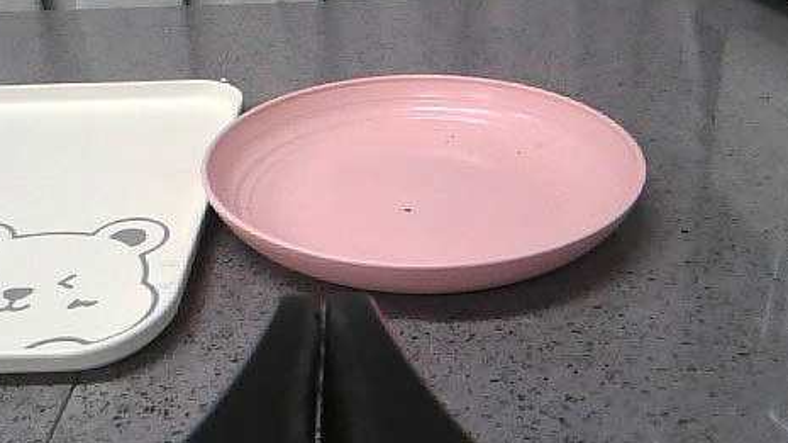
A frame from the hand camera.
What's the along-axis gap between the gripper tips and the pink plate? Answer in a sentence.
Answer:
The forward distance from the fingertips along the approach axis to the pink plate is 27.1 centimeters.
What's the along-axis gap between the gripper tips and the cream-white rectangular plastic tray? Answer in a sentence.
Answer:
The forward distance from the fingertips along the approach axis to the cream-white rectangular plastic tray is 24.8 centimeters.
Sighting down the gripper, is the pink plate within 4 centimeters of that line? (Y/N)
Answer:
N
